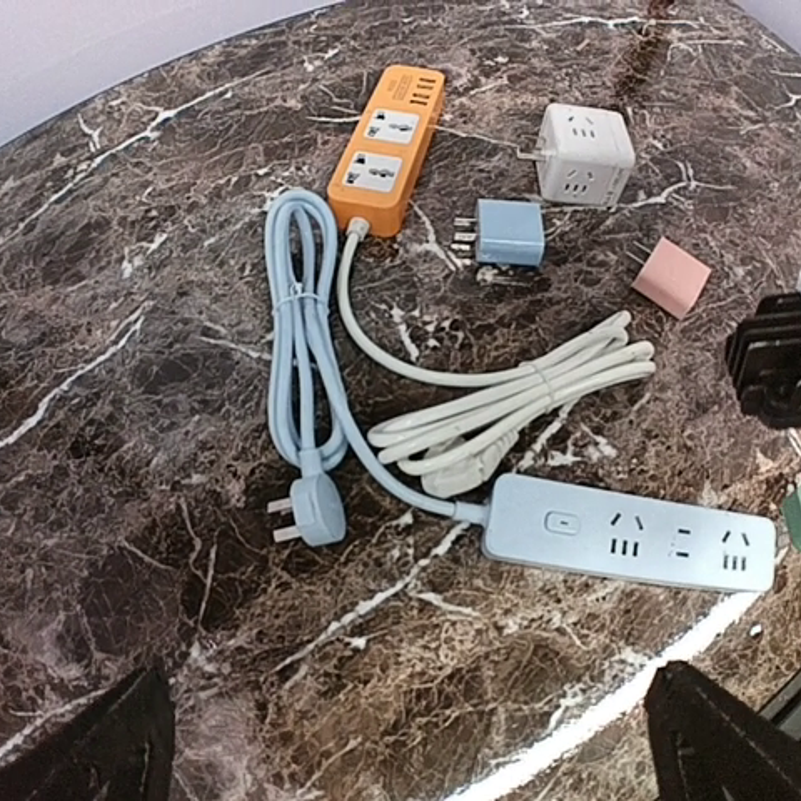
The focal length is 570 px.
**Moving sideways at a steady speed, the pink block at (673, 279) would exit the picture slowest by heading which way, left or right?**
left

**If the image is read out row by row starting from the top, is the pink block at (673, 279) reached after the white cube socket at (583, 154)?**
yes

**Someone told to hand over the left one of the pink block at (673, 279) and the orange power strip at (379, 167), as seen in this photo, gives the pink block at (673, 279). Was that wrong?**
yes

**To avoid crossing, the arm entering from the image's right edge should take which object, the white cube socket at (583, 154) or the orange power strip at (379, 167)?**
the white cube socket

